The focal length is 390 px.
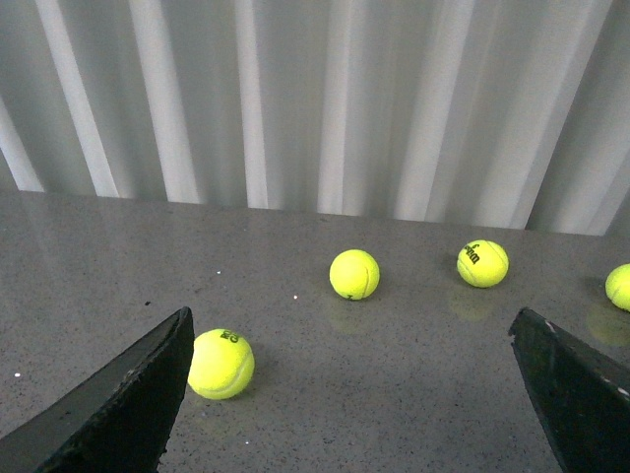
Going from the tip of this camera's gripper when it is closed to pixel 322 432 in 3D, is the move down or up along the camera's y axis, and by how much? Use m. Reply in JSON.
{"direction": "down", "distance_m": 0.156}

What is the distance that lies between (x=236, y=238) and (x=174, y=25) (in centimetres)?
33.4

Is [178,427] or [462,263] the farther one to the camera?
[462,263]

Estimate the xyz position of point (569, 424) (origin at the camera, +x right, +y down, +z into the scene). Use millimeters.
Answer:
(53, 38, 80)

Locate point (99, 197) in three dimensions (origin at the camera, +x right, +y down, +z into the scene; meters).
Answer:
(-0.412, -0.085, 0.749)

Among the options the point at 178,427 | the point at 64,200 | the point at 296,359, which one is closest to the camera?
the point at 178,427

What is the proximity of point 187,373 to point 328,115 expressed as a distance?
1.956ft

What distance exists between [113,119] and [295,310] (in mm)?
478

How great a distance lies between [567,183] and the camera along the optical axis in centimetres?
68.7

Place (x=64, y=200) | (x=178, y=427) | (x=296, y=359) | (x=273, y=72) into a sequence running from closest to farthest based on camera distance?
(x=178, y=427), (x=296, y=359), (x=273, y=72), (x=64, y=200)

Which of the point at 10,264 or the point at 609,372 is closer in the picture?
the point at 609,372

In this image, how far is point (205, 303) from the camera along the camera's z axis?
508 mm

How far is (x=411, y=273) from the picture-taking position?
0.59m

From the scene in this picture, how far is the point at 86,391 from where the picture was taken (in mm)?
69

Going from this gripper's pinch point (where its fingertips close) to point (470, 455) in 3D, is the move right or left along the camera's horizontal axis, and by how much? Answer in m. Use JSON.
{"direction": "right", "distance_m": 0.133}

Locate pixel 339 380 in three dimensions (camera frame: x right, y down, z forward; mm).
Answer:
(26, 147, 416)

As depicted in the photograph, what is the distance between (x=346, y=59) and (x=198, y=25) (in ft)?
0.76

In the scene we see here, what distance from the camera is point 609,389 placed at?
0.231ft

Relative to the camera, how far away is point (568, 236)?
725mm

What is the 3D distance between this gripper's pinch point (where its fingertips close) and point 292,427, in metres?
0.31

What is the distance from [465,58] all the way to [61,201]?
741 mm

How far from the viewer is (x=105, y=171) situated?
0.72m

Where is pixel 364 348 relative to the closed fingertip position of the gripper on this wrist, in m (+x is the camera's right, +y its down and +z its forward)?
(0.049, 0.102, 0.356)

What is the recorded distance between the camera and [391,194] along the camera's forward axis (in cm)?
71.9

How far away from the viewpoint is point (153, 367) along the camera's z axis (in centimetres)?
7.8

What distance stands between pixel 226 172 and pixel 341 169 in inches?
8.44

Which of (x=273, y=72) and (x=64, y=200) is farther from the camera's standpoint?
(x=64, y=200)
